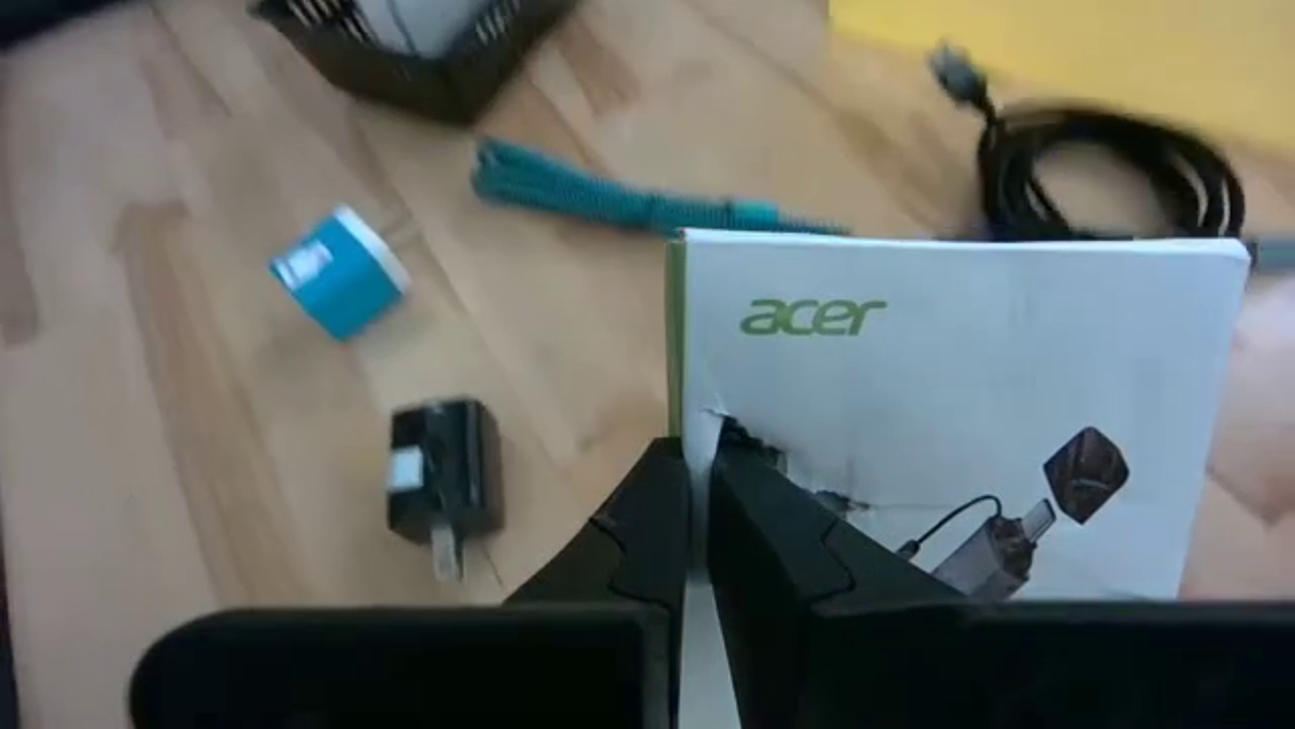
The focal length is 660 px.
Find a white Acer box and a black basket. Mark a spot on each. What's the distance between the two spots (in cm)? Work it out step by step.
White Acer box: at (978, 381), depth ≈ 10.3 cm
Black basket: at (442, 88), depth ≈ 29.7 cm
Gap across the image ≈ 19.1 cm
Depth gap = 29.7 - 10.3 = 19.4 cm
Distance = √(gap across the image² + depth gap²) = √(19.1² + 19.4²) = 27.2 cm
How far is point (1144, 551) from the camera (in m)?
0.11
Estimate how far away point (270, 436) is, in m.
0.25
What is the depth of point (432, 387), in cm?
25.5
